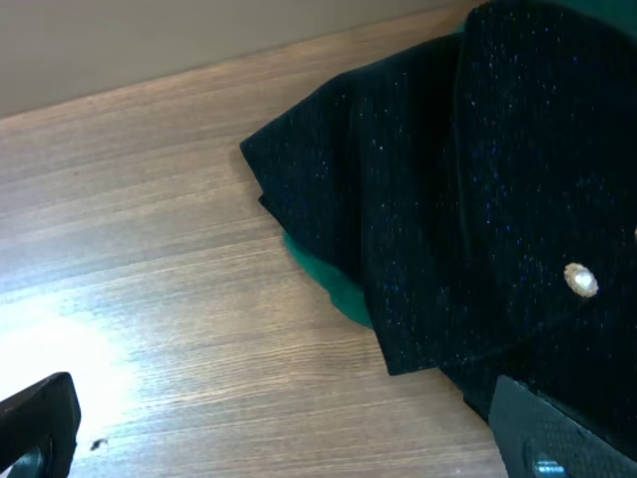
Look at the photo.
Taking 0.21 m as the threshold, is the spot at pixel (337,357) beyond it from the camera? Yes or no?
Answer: Yes.
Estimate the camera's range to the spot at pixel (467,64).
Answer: Looks like 0.324 m.
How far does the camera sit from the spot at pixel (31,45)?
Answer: 0.430 m or so.
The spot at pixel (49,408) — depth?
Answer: Maybe 0.079 m.
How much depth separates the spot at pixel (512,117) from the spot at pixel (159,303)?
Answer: Estimated 0.117 m.
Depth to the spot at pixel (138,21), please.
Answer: Looks like 0.436 m.
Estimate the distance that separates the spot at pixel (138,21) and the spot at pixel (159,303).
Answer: roughly 0.294 m
